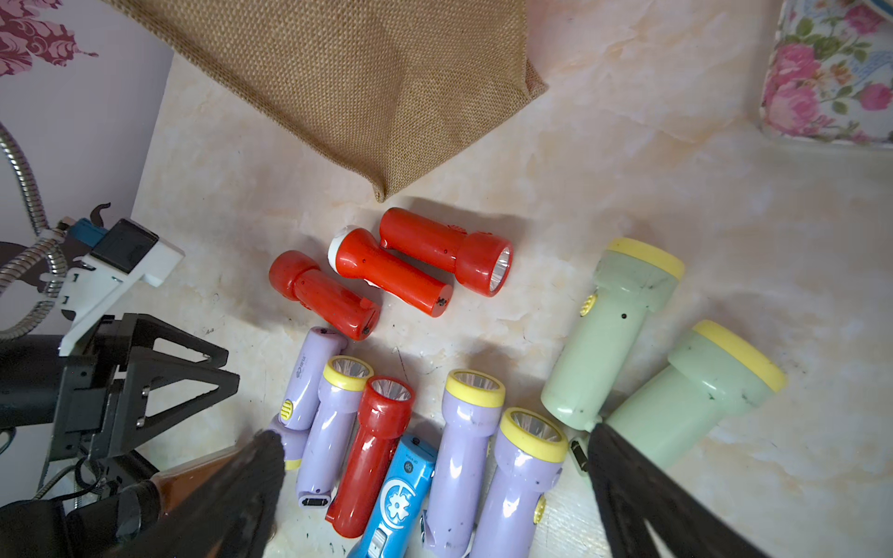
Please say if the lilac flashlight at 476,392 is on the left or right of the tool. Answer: Right, judging by the image.
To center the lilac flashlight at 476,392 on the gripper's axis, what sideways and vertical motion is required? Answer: You'd move 3 cm to the right and 9 cm down.
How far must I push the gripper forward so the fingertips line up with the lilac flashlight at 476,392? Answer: 10 cm in the pointing direction.
